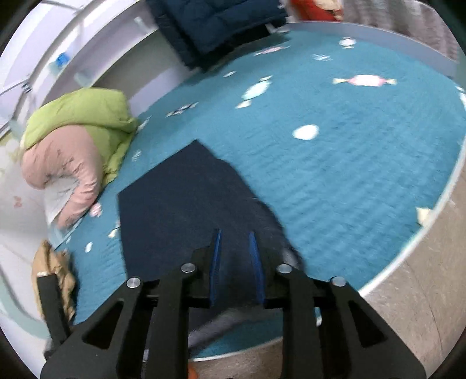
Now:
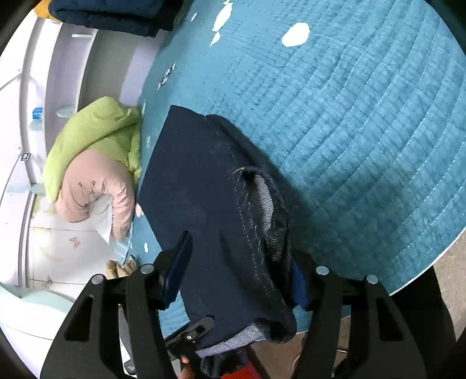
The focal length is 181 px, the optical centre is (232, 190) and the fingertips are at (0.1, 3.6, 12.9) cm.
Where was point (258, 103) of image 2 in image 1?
[262, 167]
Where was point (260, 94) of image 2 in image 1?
[265, 161]
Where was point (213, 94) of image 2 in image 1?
[225, 146]
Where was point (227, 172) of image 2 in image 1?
[240, 200]
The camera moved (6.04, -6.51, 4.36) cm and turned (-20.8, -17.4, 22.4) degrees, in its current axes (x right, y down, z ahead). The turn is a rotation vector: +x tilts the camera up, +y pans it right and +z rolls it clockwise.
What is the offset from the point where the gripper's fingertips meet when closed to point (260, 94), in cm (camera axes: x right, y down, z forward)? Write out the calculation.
In image 1: (265, 161)
Lens distortion: significant, but it mostly cancels in the depth
Corrected for the turn = (265, 161) rotated by (20.8, 17.4, -22.4) degrees = (304, 53)
Shift in x = 304 - 260 = 44 px
Pixels from centre = 304 - 232 = 72 px
Depth = (focal length * move right - pixels from centre * move ahead) / shift = (181 * 6.04 - 72 * 4.36) / 44 = (1093.24 - 313.92) / 44 = 779.32 / 44 = 17.7 cm
Right of the camera: about 3.1 cm
Down from the camera: about -10.6 cm
From the fingertips = (right, down, depth) - fingertips = (3.1, -10.6, 17.7) - (0.1, 3.6, 12.9) = (3.0, -14.2, 4.8) cm
Between the fingers? no
